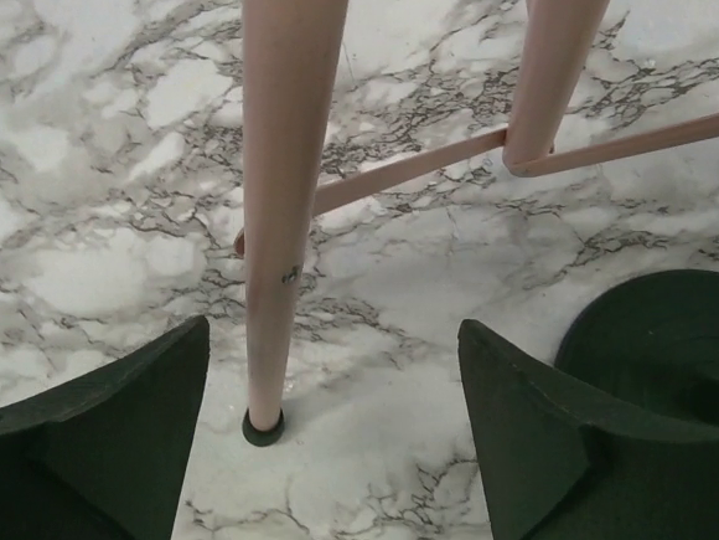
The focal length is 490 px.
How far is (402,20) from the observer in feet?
0.896

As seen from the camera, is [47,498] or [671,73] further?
[671,73]

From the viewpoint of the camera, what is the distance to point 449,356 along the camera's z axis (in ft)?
0.758

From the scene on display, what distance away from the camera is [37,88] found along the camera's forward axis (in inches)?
12.64

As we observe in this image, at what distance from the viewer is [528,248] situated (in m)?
0.233

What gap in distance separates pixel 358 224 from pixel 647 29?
6.90 inches

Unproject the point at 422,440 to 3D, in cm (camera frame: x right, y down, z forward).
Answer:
(2.9, 7.9, 22.6)

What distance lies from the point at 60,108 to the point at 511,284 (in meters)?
0.302

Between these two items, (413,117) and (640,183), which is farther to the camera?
(413,117)

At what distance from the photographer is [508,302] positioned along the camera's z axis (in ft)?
0.756

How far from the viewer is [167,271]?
0.272 meters

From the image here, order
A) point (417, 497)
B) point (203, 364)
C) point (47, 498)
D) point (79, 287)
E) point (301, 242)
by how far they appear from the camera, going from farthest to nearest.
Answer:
1. point (79, 287)
2. point (417, 497)
3. point (203, 364)
4. point (301, 242)
5. point (47, 498)

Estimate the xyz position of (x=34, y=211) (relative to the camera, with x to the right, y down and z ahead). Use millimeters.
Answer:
(-204, -37, 301)

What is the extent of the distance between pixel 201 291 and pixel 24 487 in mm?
204

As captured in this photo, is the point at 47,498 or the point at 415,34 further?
the point at 415,34

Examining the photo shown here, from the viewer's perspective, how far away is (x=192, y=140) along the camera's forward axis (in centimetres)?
28.6

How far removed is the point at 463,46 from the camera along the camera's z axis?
262 mm

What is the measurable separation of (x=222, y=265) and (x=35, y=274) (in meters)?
0.124

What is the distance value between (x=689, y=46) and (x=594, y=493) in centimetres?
25.5

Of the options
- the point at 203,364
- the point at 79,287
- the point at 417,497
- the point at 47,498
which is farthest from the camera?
the point at 79,287

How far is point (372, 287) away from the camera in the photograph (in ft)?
0.806

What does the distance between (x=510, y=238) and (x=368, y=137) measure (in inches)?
3.64

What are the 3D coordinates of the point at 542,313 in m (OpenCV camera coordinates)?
(0.085, 0.020, 0.226)
